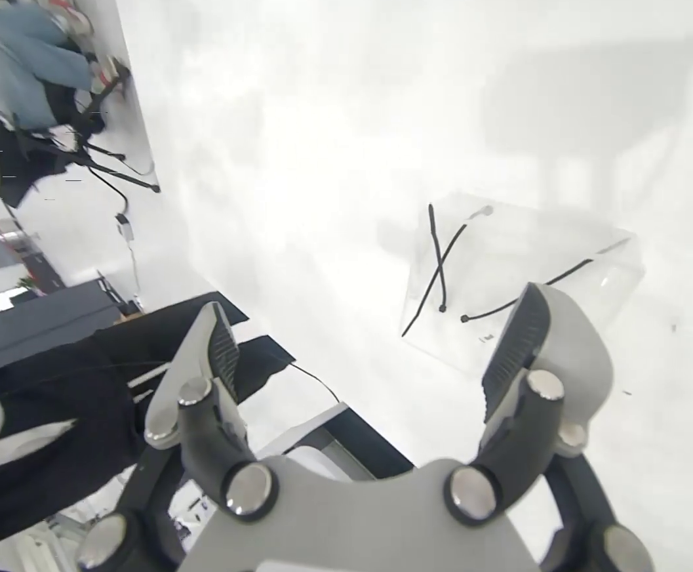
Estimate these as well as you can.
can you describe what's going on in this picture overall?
a gripper with two open fingers is held over a bright white surface, where a clear plastic bag or sheet lies with a few thin dark strips on it. off to the left there's someone in light blue jeans, along with some dark stands or legs and cables. there's also some black fabric and other clutter near the lower left.
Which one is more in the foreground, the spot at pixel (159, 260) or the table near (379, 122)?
the table near (379, 122)
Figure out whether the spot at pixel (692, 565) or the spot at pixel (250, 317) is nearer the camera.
the spot at pixel (692, 565)
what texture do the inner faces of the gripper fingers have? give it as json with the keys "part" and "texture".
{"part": "inner faces of the gripper fingers", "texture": "ridged"}
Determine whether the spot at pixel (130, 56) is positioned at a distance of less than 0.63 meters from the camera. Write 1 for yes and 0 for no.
1
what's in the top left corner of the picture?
it's part of a person wearing light blue jeans.
